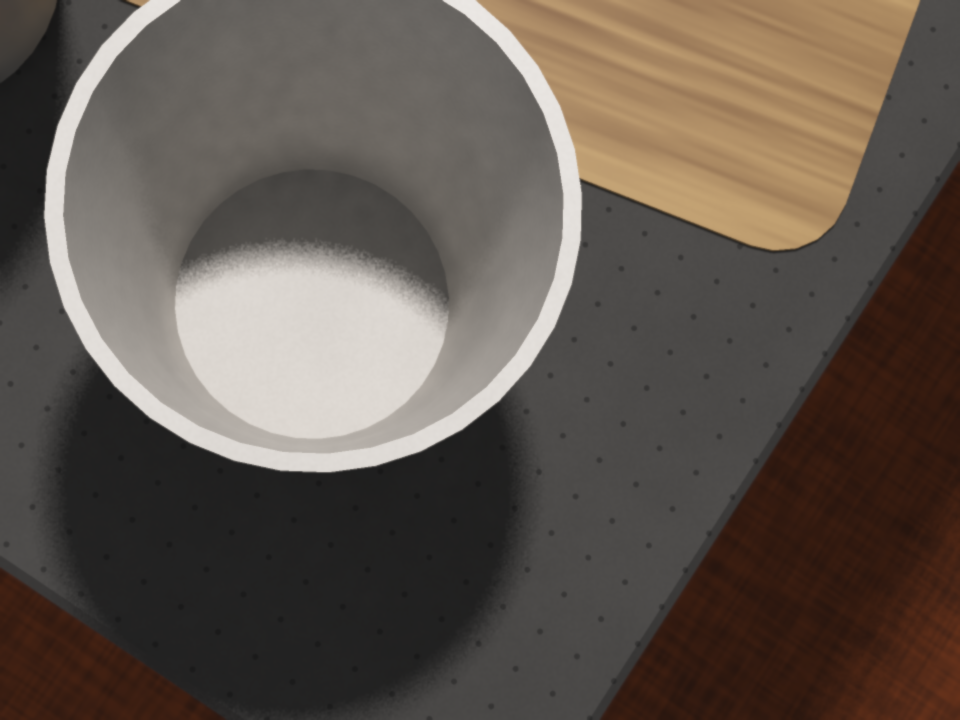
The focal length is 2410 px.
[request] dist the cup at pixel (313,222) to the surface at (38,554)? (Unit: m)
[reply] 0.087 m
[request] Estimate how far from the lens the cup at pixel (313,222) is. (Unit: m)
[reply] 0.493 m
[request] what is distance of the surface at (616,618) to the camera
(Unit: m)
[reply] 0.490 m
[request] The surface at (38,554) — depth? (Unit: m)
[reply] 0.483 m
[request] How much distance separates the camera from the surface at (115,18)? (Unit: m)
[reply] 0.500 m
[request] What depth does the camera see the surface at (179,135) at? (Unit: m)
[reply] 0.446 m
[request] How far off is the surface at (415,215) from the surface at (616,618)? (Unit: m)
[reply] 0.092 m
[request] What distance is there between the surface at (115,18) and the surface at (500,219)? (Unit: m)
[reply] 0.108 m
